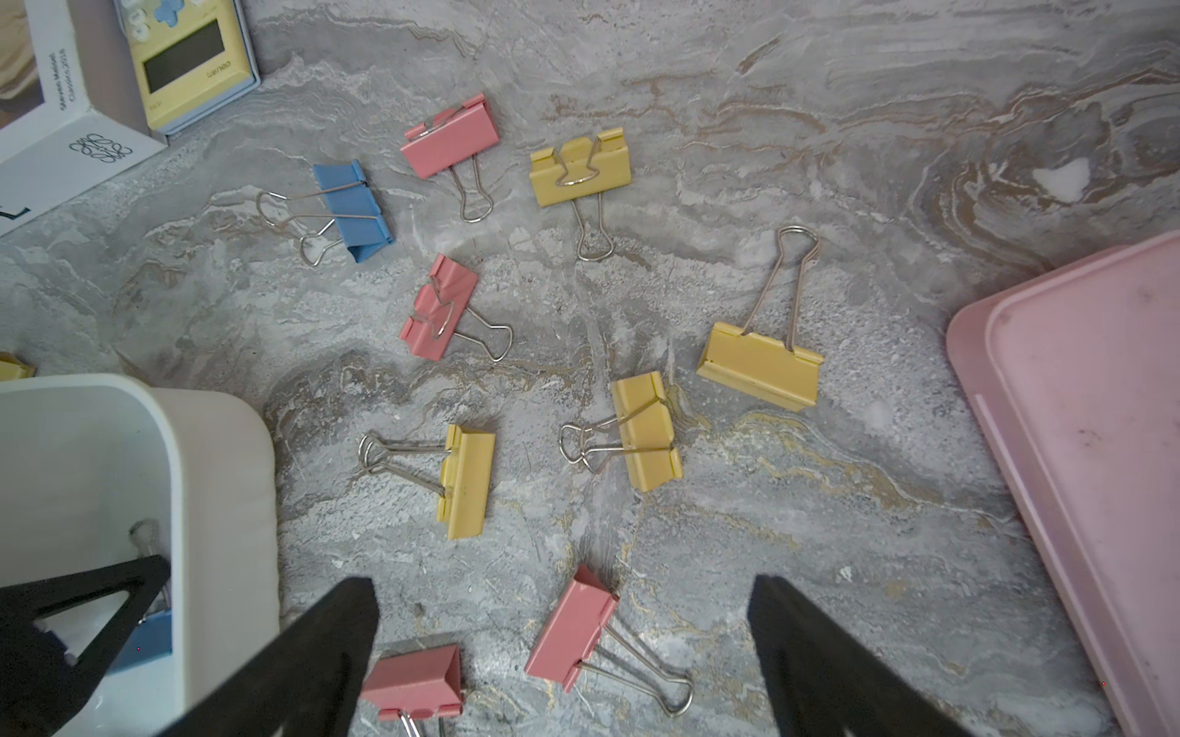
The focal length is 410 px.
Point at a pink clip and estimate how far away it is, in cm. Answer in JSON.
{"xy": [461, 131], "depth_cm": 22.3}
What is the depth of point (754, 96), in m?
0.21
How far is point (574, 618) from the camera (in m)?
0.20
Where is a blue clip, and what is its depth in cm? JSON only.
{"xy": [354, 213], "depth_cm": 23.5}
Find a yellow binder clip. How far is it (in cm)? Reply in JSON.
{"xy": [747, 362], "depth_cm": 19.5}
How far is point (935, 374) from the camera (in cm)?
19.5
